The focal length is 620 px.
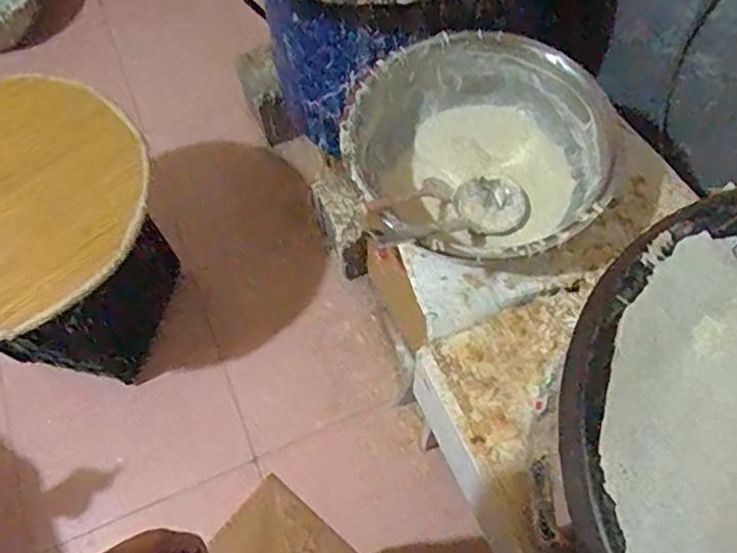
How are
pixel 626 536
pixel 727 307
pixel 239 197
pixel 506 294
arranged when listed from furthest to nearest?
pixel 239 197 → pixel 506 294 → pixel 727 307 → pixel 626 536

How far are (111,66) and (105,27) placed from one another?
0.106 metres

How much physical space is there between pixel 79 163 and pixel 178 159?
0.589 m

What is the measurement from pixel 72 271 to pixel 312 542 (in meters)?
0.726

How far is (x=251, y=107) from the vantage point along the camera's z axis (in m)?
1.672

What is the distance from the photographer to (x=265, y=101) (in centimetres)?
161.2

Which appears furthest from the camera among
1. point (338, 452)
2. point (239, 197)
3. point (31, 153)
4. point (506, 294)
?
point (239, 197)

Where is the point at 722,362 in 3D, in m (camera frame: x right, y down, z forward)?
(0.307, 0.075, 0.535)

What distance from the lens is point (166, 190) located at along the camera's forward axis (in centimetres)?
179.1

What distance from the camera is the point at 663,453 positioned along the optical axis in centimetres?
50.7

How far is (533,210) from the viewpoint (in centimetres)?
95.8

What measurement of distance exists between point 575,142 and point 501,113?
5.61 inches

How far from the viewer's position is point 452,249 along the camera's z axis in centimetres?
81.7

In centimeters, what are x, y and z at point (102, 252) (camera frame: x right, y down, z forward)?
(-46.5, -4.2, 107.6)

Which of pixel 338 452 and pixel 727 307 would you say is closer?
pixel 727 307

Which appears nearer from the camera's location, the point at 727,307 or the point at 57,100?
the point at 727,307

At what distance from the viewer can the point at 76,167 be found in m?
1.170

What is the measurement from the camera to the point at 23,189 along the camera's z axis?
1.151 meters

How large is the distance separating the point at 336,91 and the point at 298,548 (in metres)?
0.950

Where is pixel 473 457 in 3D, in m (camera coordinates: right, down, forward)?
(0.138, 0.237, 0.808)

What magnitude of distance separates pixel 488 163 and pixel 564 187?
12.4 cm

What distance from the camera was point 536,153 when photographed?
100.6 centimetres

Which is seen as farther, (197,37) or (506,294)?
(197,37)
